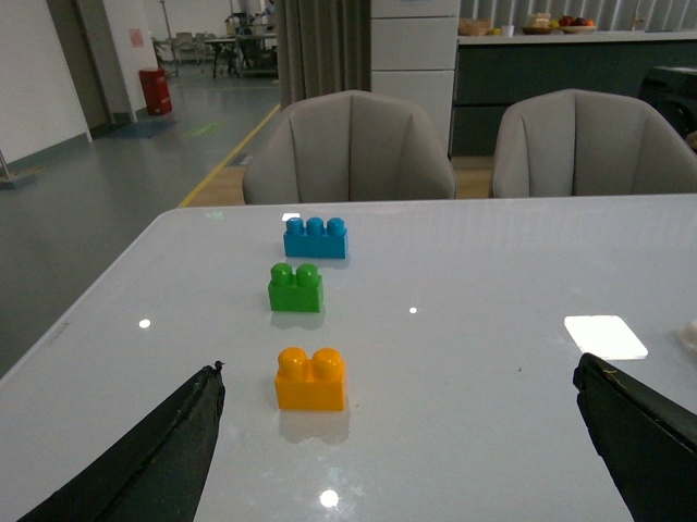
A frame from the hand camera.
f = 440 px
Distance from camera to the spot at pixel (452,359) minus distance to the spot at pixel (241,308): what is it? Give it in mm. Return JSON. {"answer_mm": -97}
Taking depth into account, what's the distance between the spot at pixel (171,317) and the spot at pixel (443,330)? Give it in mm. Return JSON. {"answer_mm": 348}
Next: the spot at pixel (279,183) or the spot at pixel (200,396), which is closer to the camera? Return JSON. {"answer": "spot at pixel (200,396)"}
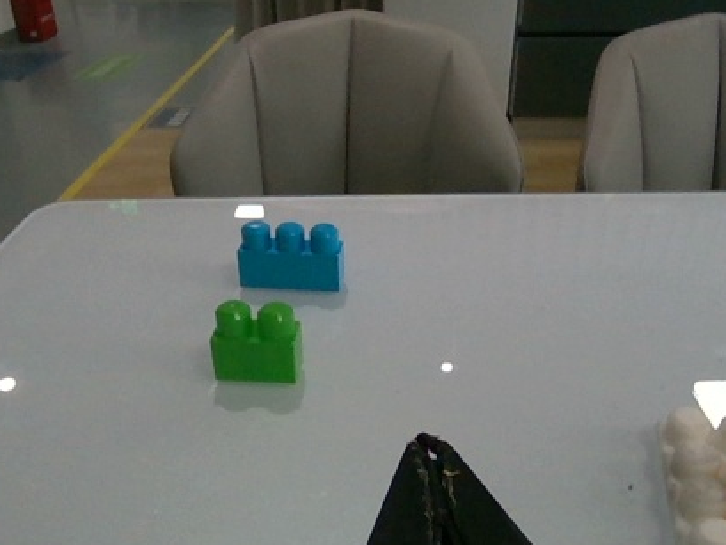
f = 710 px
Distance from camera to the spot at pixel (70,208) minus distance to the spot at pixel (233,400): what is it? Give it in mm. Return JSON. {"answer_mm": 332}
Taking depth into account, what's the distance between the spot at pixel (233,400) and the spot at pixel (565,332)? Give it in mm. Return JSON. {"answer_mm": 287}
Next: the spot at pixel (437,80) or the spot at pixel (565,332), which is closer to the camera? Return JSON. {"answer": "spot at pixel (565,332)"}
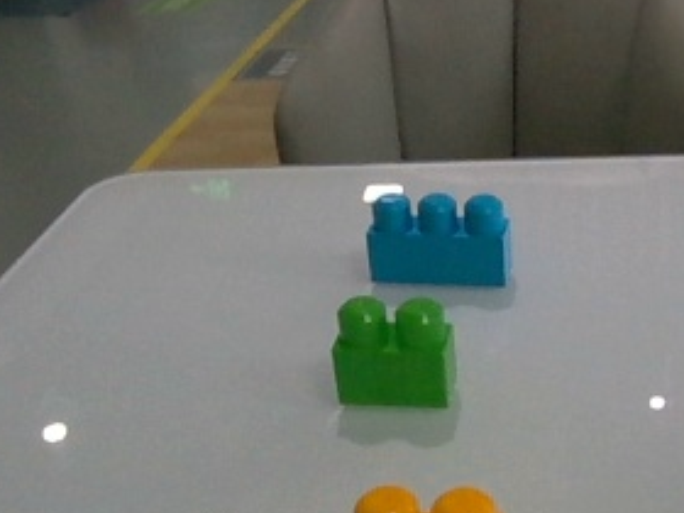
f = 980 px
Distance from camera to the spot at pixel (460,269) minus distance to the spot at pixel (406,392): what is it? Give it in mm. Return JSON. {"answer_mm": 119}
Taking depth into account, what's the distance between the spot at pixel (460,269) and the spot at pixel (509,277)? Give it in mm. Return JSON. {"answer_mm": 39}
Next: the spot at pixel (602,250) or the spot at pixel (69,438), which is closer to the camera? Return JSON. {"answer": "spot at pixel (69,438)"}
